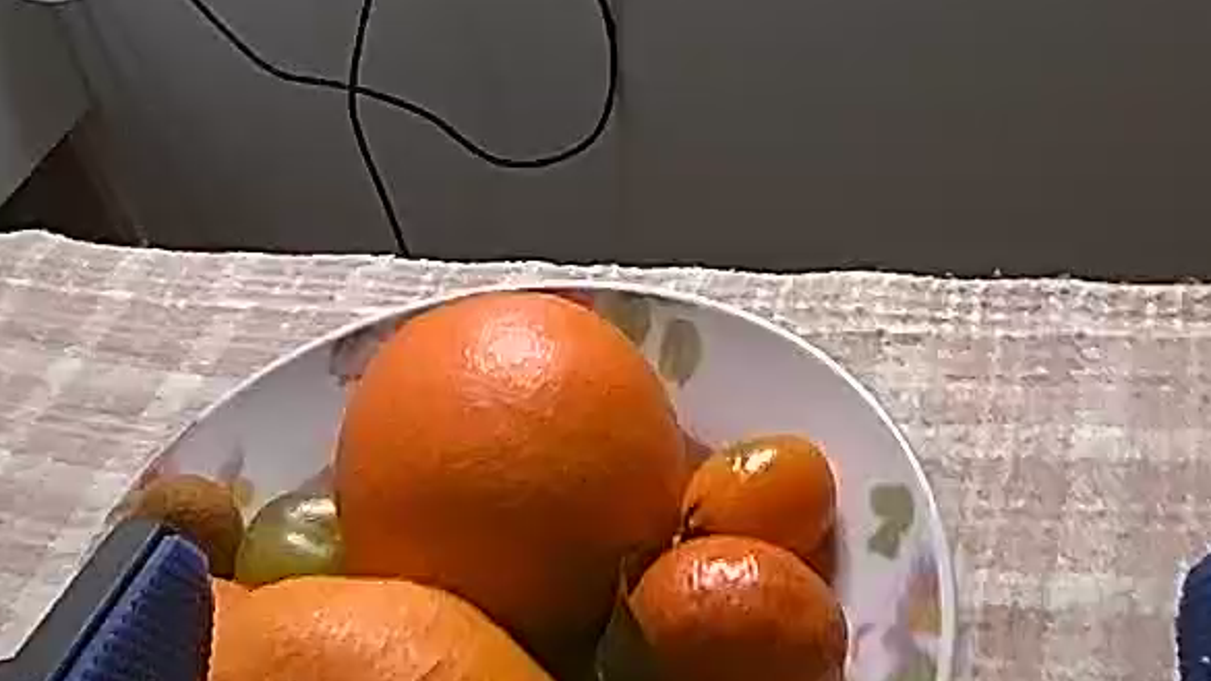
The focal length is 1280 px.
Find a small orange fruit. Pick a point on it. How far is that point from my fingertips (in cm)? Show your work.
Where the fingertips would meet: at (694, 541), depth: about 12.9 cm
Small orange fruit: at (740, 626), depth: about 18.5 cm
Forward = object depth - fingertip depth = 18.5 - 12.9 = 5.6 cm
Right of the fingertips: about 0.7 cm
Down from the fingertips: about 2.9 cm
Total distance = sqrt(forward^2 + right^2 + down^2) = sqrt(5.6^2 + 0.7^2 + 2.9^2) = 6.3 cm
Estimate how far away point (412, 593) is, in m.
0.179
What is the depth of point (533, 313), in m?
0.229
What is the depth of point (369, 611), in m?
0.172
